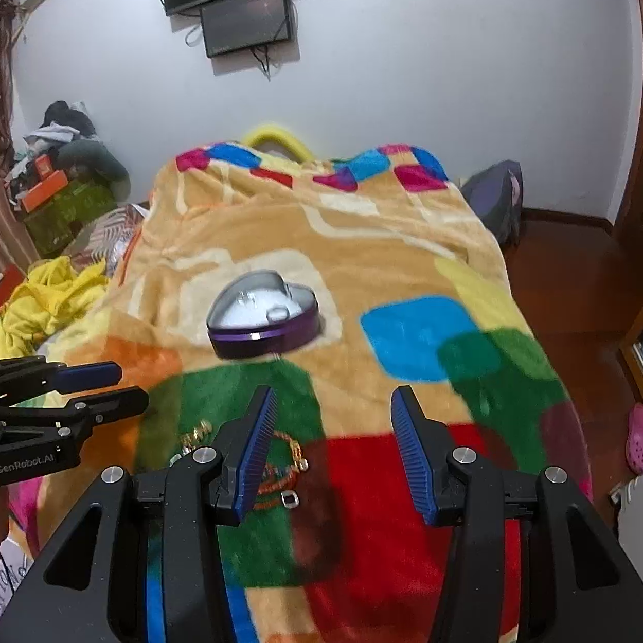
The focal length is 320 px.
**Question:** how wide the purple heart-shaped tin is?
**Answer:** 9.8 cm.

